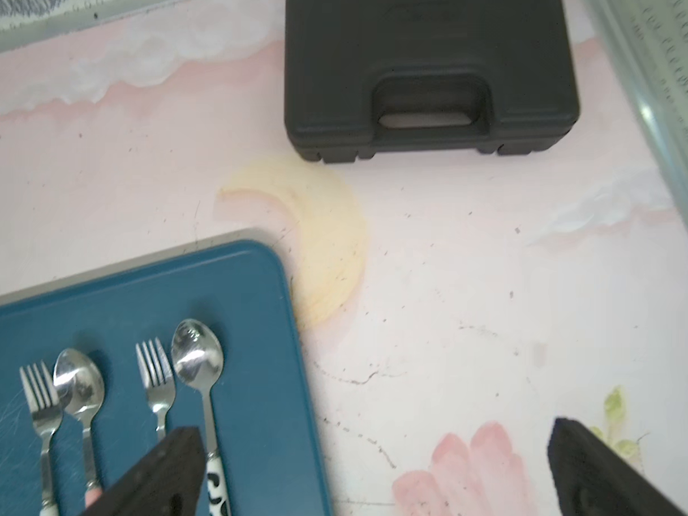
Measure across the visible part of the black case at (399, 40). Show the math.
True span ~ 22.9 cm
Opposite edges: (286, 46), (566, 33)
Apparent span = sqrt((566 - 286)**2 + (46 - 33)**2) = 280 px
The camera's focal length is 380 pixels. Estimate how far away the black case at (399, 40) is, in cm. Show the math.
Distance = focal length * true span / apparent span = 380 * 22.9 / 280 = 31.1 cm
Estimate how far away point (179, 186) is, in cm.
34.9
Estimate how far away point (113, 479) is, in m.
0.295
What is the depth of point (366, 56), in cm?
30.4
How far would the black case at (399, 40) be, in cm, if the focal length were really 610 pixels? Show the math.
Distance = focal length * true span / apparent span = 610 * 22.9 / 280 = 49.9 cm
